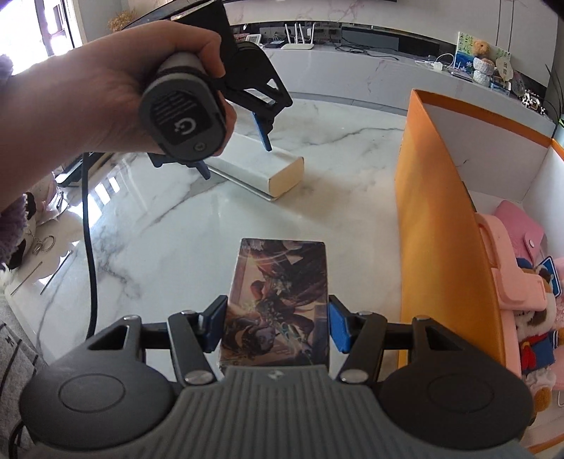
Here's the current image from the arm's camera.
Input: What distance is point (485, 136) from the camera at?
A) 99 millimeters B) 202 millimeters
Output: B
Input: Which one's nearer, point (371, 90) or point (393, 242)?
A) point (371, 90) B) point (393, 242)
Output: B
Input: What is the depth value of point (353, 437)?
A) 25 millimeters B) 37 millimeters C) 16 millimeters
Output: B
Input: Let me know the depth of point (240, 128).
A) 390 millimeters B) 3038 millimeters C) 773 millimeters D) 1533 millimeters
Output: A
